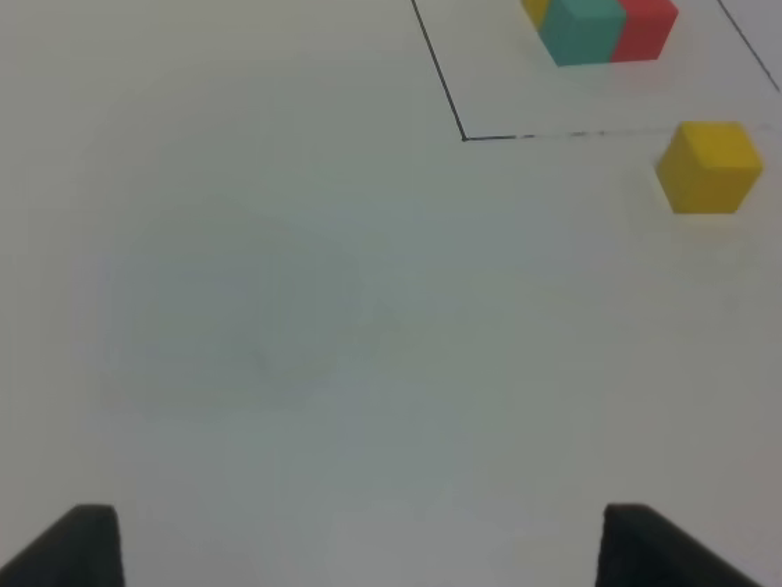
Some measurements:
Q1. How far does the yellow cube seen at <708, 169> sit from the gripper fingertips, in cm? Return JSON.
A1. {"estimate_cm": 42.5}

